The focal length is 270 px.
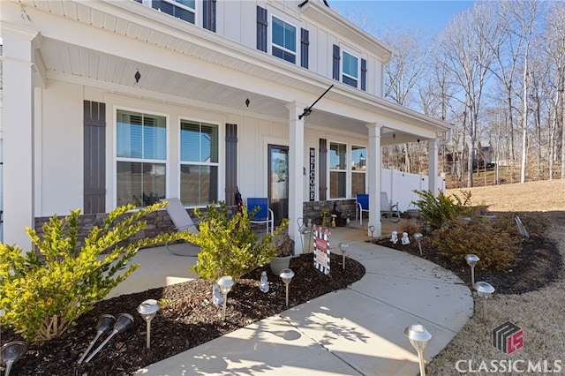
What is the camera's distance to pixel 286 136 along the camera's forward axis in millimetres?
6684

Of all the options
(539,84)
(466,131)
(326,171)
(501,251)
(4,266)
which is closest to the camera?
(4,266)

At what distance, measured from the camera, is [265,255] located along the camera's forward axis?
2920mm

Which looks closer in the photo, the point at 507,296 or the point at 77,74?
the point at 507,296

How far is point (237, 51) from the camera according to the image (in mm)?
3562

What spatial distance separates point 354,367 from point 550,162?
69.8ft

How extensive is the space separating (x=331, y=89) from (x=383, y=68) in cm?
517

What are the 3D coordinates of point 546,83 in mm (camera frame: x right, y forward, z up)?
(17104, 17594, 6790)

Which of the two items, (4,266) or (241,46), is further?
(241,46)

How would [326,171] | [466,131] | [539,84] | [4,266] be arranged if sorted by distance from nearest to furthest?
1. [4,266]
2. [326,171]
3. [539,84]
4. [466,131]

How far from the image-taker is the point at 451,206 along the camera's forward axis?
217 inches

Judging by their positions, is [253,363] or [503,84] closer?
[253,363]

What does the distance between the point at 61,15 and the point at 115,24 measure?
0.46 meters

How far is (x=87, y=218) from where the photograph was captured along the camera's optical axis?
421 centimetres

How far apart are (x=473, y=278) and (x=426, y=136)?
16.5 feet

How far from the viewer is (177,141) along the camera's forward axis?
5047 millimetres

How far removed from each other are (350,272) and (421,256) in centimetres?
170

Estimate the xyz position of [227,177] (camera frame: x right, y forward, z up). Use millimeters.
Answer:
(-1155, 5672, 212)

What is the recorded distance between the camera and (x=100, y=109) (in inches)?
169

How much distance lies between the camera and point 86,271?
1.98 m

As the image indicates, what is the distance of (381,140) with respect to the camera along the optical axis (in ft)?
29.8

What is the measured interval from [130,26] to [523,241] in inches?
287

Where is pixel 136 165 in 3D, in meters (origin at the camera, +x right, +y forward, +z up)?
(-2.52, 4.67, 0.39)
